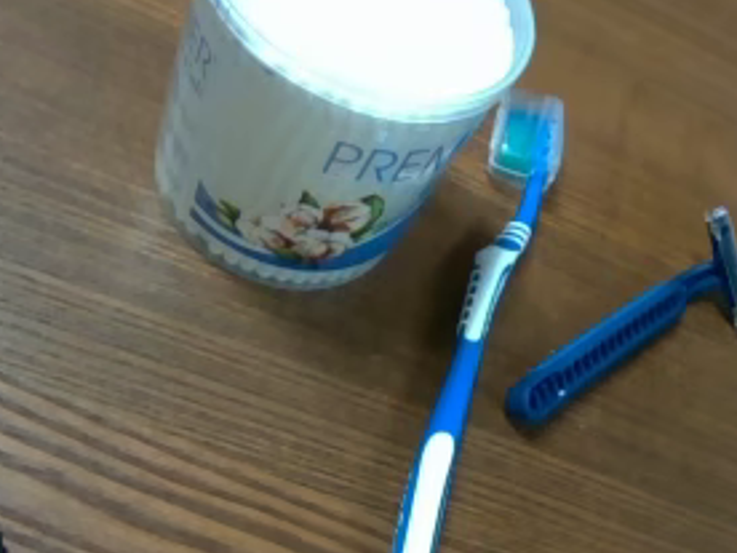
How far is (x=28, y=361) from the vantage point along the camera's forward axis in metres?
0.208

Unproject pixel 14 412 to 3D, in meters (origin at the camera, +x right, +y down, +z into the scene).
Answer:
(-0.079, 0.031, 0.201)

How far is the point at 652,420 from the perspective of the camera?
0.261m

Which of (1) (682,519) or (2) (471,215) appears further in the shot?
(2) (471,215)

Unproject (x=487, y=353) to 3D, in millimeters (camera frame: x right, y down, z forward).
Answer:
(35, 23, 254)

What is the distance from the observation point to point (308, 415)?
22.5cm

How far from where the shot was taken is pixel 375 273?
256mm

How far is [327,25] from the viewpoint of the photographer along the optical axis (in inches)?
7.43

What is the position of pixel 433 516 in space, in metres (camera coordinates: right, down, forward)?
(0.016, 0.059, 0.213)

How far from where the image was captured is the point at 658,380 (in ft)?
0.888

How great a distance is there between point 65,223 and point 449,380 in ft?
0.357

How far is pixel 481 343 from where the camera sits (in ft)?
0.802

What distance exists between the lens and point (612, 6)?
0.379m

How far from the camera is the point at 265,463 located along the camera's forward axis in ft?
0.703

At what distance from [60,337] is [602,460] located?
15.0 centimetres

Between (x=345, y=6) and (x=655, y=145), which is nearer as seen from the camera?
(x=345, y=6)

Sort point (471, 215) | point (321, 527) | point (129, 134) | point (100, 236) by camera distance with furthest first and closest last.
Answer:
1. point (471, 215)
2. point (129, 134)
3. point (100, 236)
4. point (321, 527)

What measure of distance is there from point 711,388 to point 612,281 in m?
0.047

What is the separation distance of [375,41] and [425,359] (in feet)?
0.307

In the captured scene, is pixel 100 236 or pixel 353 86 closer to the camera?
pixel 353 86

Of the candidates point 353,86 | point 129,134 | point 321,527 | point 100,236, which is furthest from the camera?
point 129,134

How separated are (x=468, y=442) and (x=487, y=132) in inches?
4.68

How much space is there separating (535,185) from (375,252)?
0.245ft
